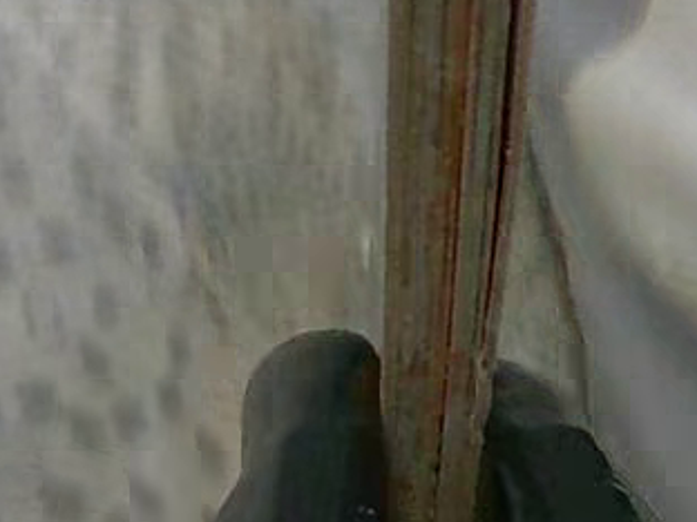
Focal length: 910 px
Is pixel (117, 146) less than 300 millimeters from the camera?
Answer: yes
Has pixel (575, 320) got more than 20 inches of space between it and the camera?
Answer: no
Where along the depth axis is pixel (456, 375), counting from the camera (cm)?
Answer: 7.2 centimeters
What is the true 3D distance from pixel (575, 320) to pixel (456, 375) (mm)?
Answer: 254 millimeters
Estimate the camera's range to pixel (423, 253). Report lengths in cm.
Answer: 7.0 centimeters
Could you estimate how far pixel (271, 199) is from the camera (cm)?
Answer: 26.6 centimeters
